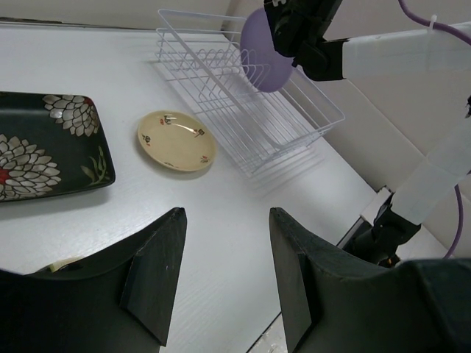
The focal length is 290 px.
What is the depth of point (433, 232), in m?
0.775
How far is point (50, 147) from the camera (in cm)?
42.1
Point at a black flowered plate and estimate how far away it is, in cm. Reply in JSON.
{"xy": [54, 152], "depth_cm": 41.9}
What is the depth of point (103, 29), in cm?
66.4
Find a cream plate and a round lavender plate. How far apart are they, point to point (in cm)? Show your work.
Cream plate: at (177, 141), depth: about 55.5 cm
Round lavender plate: at (267, 69), depth: about 74.0 cm
Offset in the image plane: about 28.6 cm
Depth offset = 74.0 - 55.5 = 18.5 cm
Total distance = sqrt(offset in the image plane^2 + depth offset^2) = sqrt(28.6^2 + 18.5^2) = 34.1 cm
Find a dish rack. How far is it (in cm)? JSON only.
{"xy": [251, 140], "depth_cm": 67.2}
